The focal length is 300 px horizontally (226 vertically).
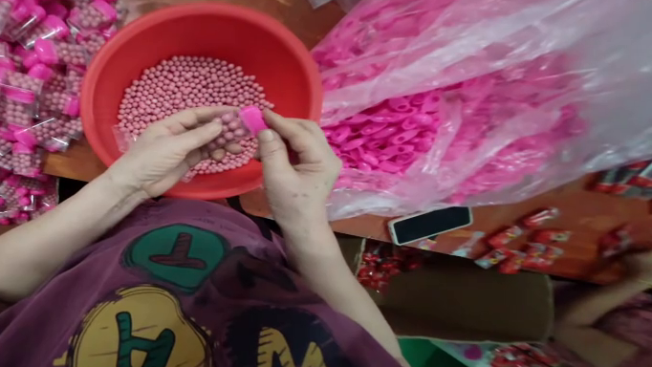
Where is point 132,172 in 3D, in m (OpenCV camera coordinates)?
(-0.154, -0.016, 0.228)

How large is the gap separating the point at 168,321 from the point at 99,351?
0.050 metres

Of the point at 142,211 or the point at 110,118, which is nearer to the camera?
the point at 142,211

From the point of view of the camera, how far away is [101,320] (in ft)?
0.374

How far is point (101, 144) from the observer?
1.105 ft

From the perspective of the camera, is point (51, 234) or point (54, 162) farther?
point (54, 162)

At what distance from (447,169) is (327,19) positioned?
37.8 cm

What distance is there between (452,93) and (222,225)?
48.5 centimetres

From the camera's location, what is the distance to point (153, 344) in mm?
134

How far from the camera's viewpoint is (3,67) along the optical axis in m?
0.258

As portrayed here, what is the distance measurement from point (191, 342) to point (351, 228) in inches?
24.03

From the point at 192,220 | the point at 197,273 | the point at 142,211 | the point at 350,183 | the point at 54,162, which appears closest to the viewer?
the point at 197,273

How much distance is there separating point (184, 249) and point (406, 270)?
1.245 m

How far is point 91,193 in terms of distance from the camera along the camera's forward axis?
218mm

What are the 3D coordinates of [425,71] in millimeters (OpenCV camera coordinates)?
(106, -186, 507)

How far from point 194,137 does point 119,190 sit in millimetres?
94

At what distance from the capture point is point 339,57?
1.700 feet

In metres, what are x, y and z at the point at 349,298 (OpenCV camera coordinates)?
(0.021, 0.143, 0.324)

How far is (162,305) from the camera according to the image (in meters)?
0.150

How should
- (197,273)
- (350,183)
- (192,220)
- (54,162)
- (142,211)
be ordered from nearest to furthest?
(197,273) < (192,220) < (142,211) < (54,162) < (350,183)

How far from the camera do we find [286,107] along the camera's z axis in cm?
50.9

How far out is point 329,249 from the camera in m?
0.316
